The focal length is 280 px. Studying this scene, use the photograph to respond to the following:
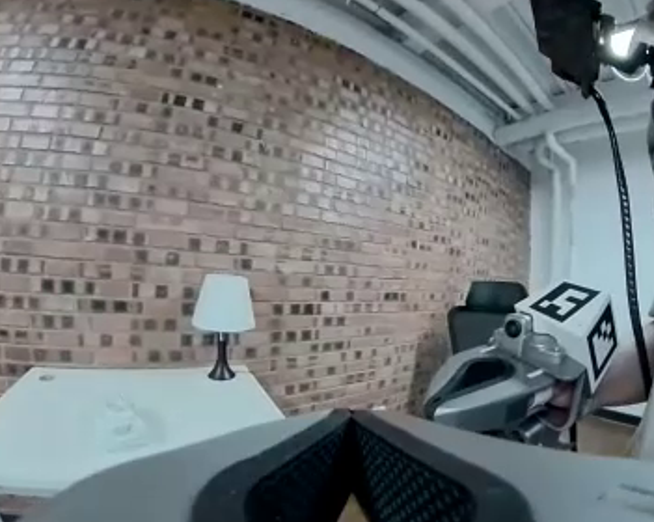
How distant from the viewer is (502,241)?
6.919 feet

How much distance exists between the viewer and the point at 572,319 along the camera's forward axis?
0.617ft

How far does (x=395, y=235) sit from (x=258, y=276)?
2.511ft

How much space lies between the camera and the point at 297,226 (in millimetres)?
1183

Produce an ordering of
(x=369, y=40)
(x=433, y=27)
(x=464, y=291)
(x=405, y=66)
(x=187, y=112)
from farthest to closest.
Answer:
1. (x=464, y=291)
2. (x=405, y=66)
3. (x=369, y=40)
4. (x=433, y=27)
5. (x=187, y=112)

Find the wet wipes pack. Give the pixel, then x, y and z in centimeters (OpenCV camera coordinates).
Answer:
(123, 416), at (-43.4, 32.1, 47.6)

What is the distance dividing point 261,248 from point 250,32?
0.983 metres

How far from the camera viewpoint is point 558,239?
202.9 cm

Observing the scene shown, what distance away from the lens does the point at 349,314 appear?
131.6 cm

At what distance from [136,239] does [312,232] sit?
0.683m

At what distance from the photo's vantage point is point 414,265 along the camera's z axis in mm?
1541

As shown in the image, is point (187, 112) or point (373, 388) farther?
point (373, 388)

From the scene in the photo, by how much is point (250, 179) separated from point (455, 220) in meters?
1.331

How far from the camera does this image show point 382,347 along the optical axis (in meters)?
1.419

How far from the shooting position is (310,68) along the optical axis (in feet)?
3.987

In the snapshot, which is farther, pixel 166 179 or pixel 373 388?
pixel 373 388

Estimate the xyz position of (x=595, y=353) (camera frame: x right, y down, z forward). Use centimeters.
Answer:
(22.8, 7.6, 17.4)

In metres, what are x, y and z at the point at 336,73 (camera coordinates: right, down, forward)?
(0.037, -0.951, 1.291)
